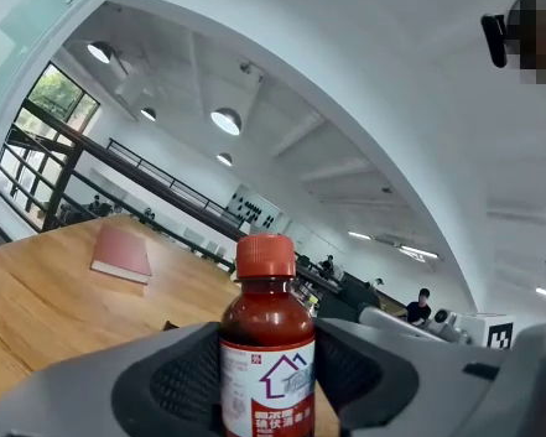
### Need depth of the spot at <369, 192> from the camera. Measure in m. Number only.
4.800

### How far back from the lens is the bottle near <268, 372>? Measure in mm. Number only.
64

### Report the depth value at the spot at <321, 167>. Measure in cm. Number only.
541.5

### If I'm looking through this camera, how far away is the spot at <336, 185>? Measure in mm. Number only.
5661

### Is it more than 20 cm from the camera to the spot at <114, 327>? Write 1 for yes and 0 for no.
1

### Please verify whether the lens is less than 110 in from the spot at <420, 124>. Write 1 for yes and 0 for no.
1

